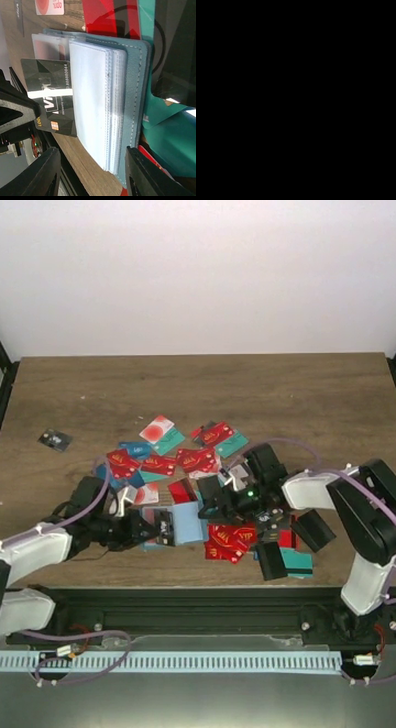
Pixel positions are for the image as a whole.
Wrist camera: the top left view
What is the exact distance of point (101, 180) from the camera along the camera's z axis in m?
0.18

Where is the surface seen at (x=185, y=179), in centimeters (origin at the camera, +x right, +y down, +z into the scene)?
(4.5, 4.2, 8.8)

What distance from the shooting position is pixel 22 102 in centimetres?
17.6

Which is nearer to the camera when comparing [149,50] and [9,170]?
[149,50]

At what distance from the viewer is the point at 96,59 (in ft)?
0.36

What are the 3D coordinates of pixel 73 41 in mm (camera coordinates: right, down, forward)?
(-20, -45, 130)

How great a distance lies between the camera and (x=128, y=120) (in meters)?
0.11

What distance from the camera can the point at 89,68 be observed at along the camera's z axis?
0.386 ft

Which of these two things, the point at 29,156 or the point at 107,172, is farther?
the point at 29,156

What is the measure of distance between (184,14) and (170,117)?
0.152 ft

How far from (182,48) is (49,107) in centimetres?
13.8

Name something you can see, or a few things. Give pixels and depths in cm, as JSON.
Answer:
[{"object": "dark card", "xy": [50, 95], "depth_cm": 16.5}]

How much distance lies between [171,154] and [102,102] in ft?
0.17

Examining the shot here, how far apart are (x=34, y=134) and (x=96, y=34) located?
35.4 cm

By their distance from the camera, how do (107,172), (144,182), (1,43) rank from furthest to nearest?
1. (1,43)
2. (107,172)
3. (144,182)

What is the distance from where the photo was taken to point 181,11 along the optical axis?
0.07 meters

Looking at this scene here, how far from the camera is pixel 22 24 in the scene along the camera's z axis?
0.956 feet

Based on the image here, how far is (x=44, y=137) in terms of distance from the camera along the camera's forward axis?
361mm
